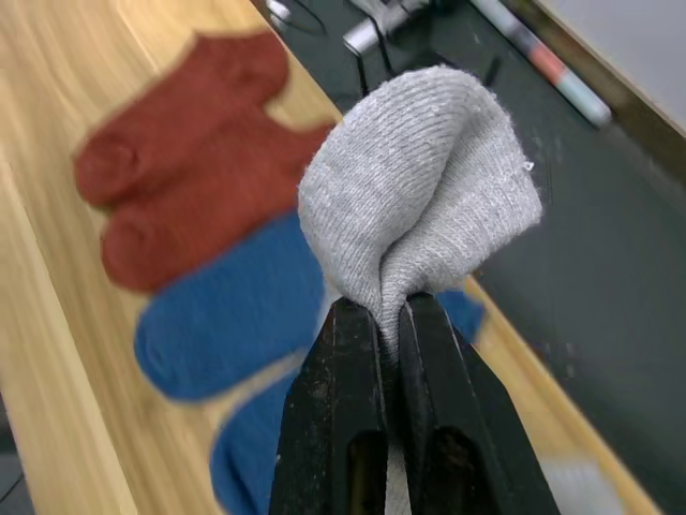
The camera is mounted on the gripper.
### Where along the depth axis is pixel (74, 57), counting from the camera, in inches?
15.3

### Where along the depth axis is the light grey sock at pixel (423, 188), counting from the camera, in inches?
3.4

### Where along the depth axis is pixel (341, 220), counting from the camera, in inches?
3.3

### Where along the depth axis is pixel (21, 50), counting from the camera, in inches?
15.7

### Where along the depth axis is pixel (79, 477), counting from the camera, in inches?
10.0

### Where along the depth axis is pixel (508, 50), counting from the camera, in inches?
45.0

